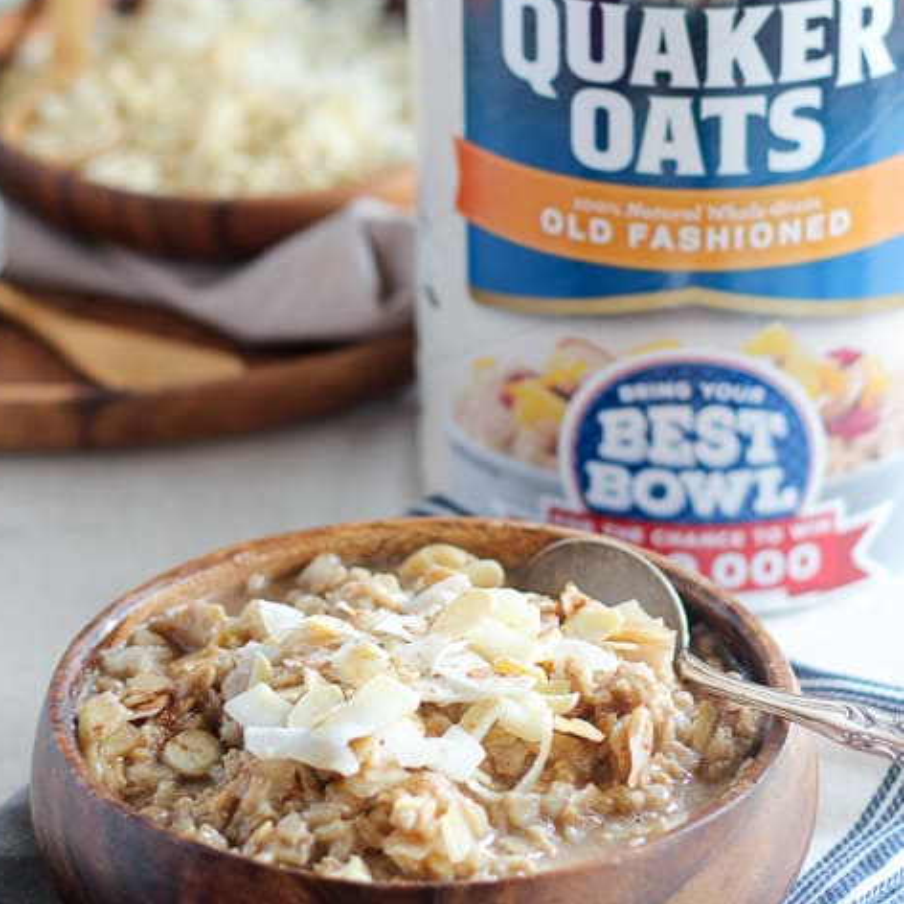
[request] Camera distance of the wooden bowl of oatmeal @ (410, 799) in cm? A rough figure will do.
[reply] 71
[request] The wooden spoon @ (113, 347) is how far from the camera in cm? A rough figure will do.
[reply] 98
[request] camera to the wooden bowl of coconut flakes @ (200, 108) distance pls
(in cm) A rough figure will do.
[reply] 103
